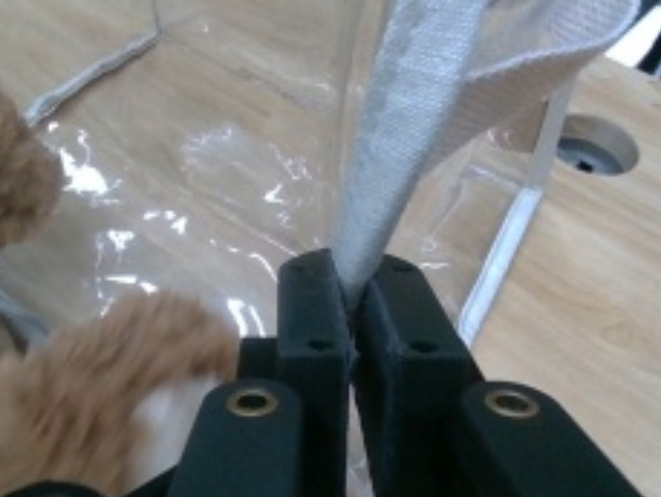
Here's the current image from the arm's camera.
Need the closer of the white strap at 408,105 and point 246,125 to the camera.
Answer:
The white strap at 408,105 is the nearer one.
